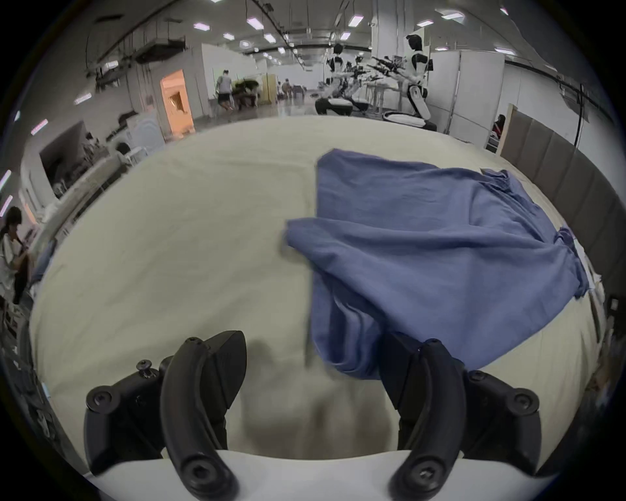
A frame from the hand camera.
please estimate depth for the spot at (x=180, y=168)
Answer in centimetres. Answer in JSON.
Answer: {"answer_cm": 33.6}
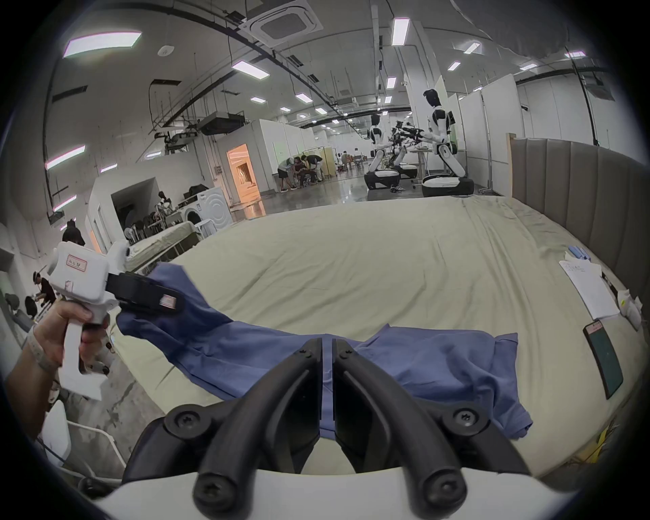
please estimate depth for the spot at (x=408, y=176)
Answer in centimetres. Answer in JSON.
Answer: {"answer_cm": 434.2}
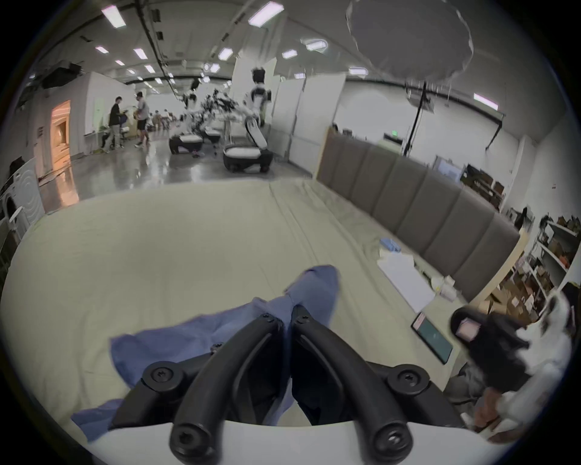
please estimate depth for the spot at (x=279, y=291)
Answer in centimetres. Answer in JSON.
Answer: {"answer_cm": 35.8}
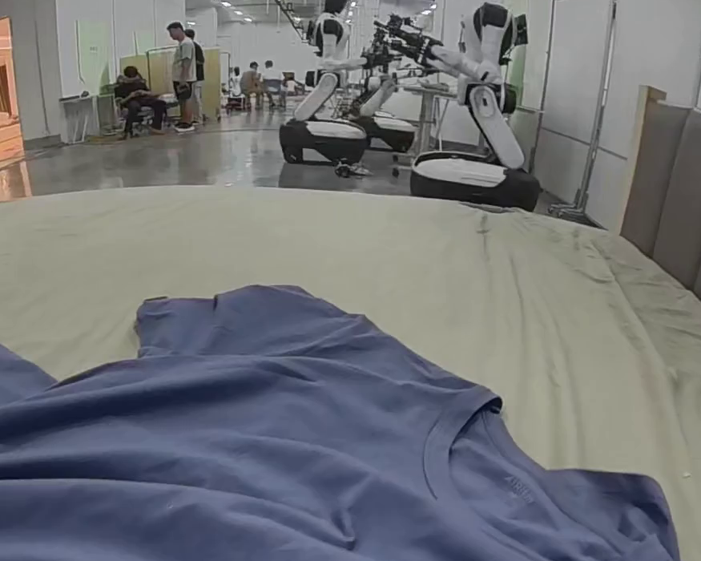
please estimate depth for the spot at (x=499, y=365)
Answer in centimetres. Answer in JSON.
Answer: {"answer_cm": 41.3}
